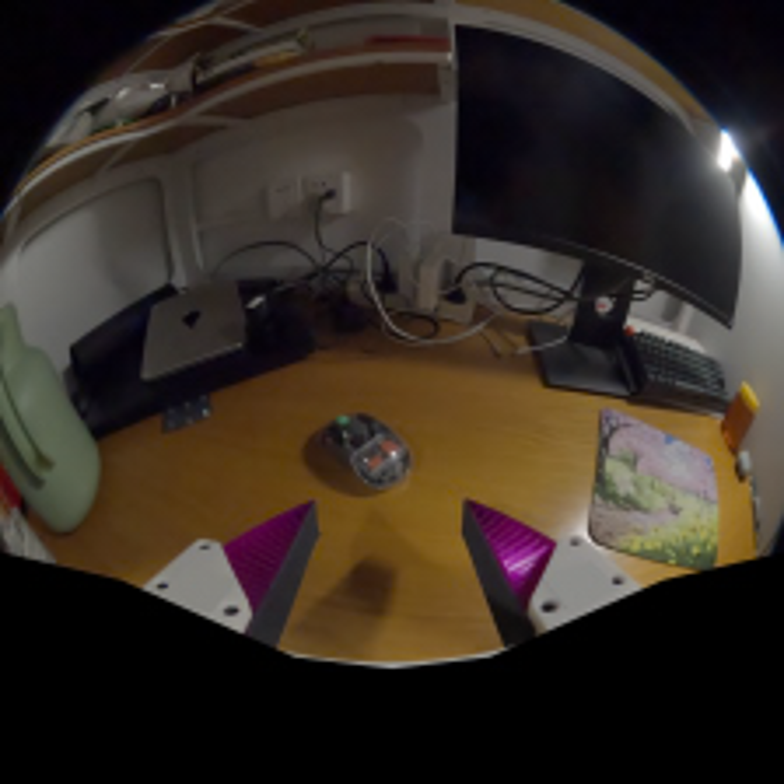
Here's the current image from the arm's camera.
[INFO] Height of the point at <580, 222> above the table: 22.8 centimeters.
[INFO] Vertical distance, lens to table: 24.6 centimeters.
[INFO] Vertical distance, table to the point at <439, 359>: 0.0 centimeters.
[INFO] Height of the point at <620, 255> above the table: 20.4 centimeters.
